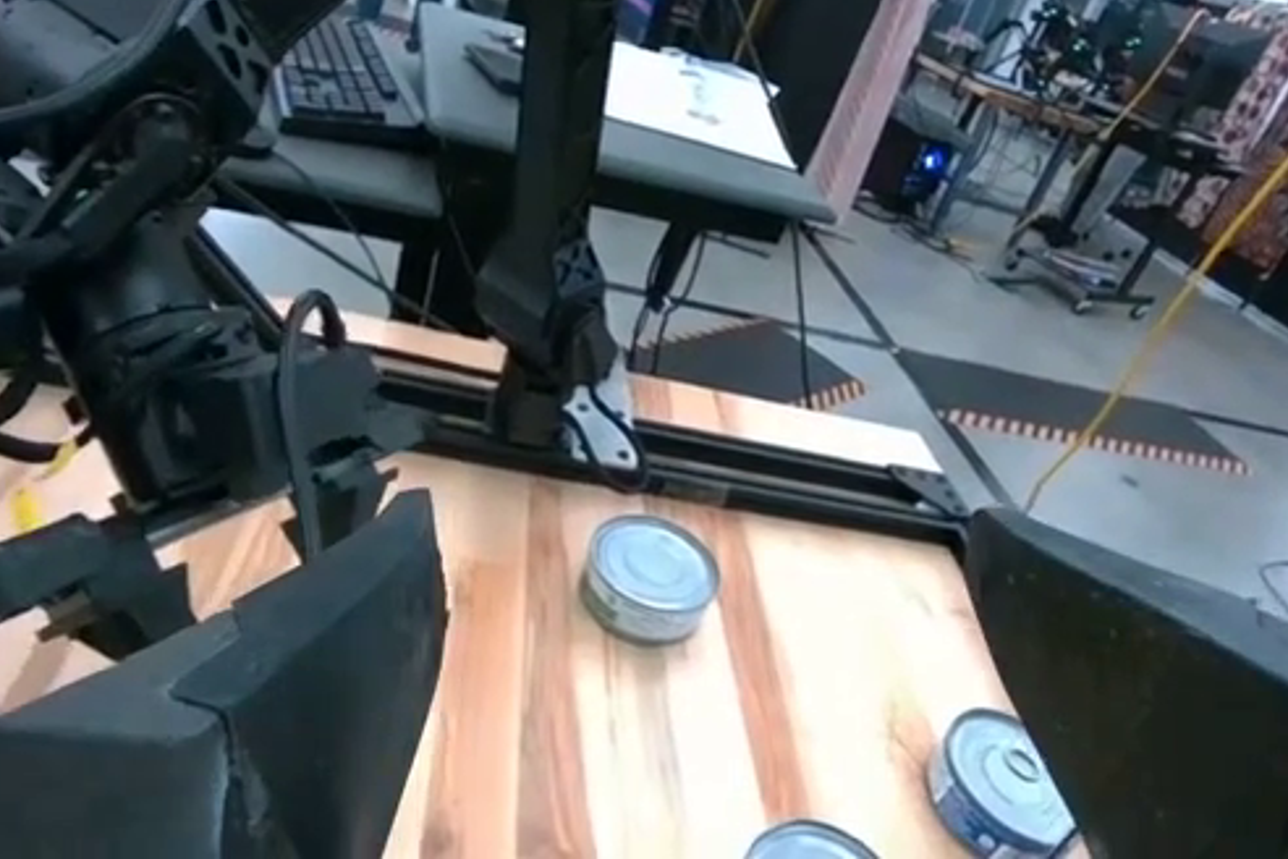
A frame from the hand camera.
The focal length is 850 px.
if the fingers only open to 50 mm, is the tin at (655, 574) too wide for them?

yes

With respect to the camera, is the tin at (655, 574) moved farther or closer when it's brought to the black computer keyboard at (341, 98)?

farther

which way should the black computer keyboard at (341, 98) move sideways to be horizontally centered in the image? one word please.

right

Compared with the black computer keyboard at (341, 98), is the tin at (655, 574) on the right or the left in the picture?

right

With respect to the picture, does the black computer keyboard at (341, 98) head down or up to reach the tin at (655, 574)?

down

